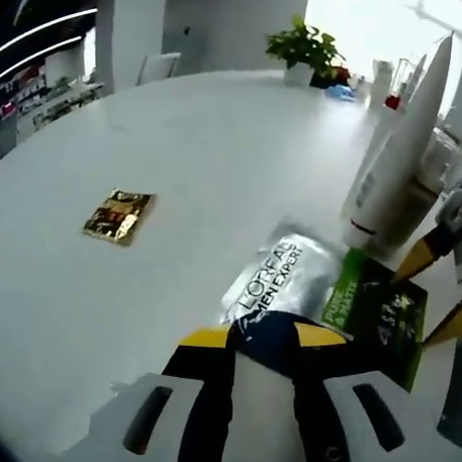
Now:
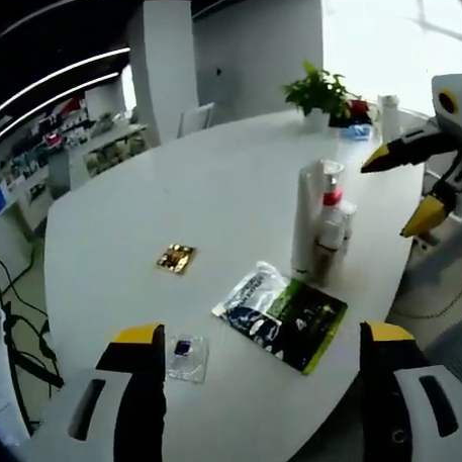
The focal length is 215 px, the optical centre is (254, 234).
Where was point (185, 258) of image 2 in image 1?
[135, 213]
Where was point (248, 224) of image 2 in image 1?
[243, 161]
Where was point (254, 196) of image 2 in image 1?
[243, 130]
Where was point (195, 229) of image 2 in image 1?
[154, 169]
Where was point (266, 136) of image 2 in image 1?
[243, 84]
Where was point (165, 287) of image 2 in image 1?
[96, 275]
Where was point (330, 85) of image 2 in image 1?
[316, 44]
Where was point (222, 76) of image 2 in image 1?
[190, 36]
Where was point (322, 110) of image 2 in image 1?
[309, 65]
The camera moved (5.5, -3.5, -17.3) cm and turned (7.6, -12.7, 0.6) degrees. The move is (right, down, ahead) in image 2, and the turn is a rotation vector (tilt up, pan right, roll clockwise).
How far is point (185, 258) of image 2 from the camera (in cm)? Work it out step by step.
Same point in image 1: (135, 213)
Lens distortion: too large to triangulate
Depth ≈ 37.2 cm
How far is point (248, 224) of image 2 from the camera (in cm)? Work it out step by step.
Same point in image 1: (243, 161)
Lens distortion: small
Without the rotation = (243, 161) rotated by (-7.6, 12.7, -0.6) degrees = (290, 191)
Disparity in x = 290 - 248 = 42 px
Pixels from centre = 290 - 254 = 36 px
Depth = (focal length · move right - pixels from centre · move ahead) / disparity = (215 · 5.5 - 36 · (-17.3)) / 42 = (1182.5 - (-622.8)) / 42 = 1805.3 / 42 = 43.0 cm
